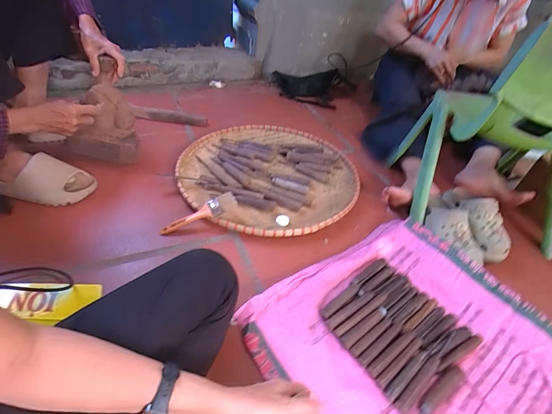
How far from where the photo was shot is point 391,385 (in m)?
0.506

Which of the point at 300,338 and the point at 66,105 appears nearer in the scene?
the point at 300,338

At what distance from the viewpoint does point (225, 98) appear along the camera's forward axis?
1.328 metres

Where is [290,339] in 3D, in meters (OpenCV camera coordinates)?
(0.026, 0.237, 0.555)

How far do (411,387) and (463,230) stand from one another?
0.384m

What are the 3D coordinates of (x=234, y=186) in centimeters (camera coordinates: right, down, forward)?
(-11.0, -5.3, 81.9)

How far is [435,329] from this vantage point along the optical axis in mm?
586

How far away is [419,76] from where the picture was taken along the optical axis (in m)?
1.185

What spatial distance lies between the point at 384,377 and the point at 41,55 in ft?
3.573

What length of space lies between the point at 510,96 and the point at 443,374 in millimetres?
536

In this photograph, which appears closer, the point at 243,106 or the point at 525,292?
the point at 525,292

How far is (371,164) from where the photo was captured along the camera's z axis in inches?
40.30

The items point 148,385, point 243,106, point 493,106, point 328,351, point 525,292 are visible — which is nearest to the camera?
point 148,385

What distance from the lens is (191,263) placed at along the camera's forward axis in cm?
48.4

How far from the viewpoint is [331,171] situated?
37.46 inches

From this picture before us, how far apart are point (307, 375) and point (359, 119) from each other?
108.2 cm

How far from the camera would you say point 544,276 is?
74.4 cm

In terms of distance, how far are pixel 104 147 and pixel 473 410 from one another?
3.146ft

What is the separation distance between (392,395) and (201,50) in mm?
1365

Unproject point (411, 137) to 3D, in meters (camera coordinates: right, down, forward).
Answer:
(0.397, -0.205, 0.914)

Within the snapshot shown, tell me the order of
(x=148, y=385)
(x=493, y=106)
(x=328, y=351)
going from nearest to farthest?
(x=148, y=385), (x=328, y=351), (x=493, y=106)

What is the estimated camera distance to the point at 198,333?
0.427 metres
